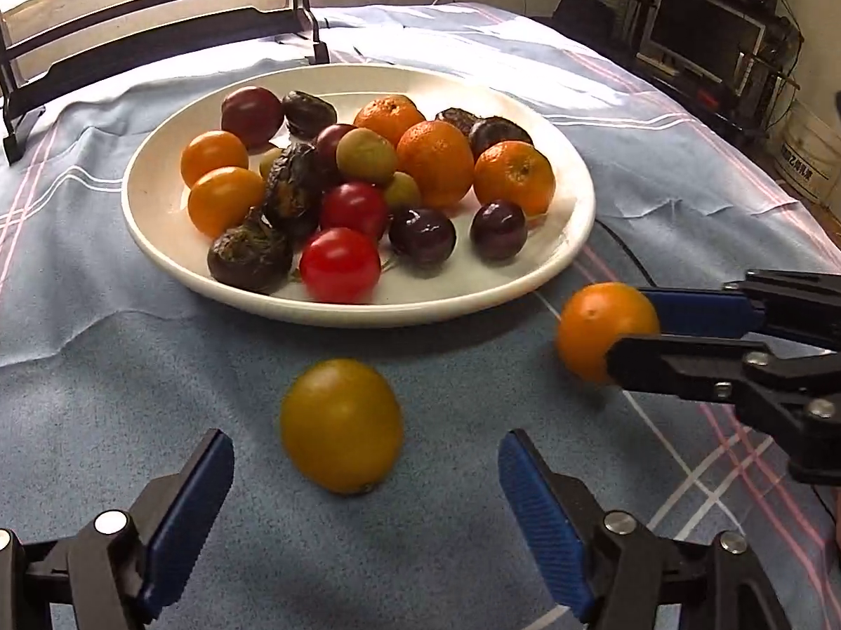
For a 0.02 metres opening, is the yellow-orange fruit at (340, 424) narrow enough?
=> Nope.
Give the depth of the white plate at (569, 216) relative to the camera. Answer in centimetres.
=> 19.3 centimetres.
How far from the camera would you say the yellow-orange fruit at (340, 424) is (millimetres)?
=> 119 millimetres.
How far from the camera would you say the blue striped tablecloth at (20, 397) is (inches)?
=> 5.8 inches.
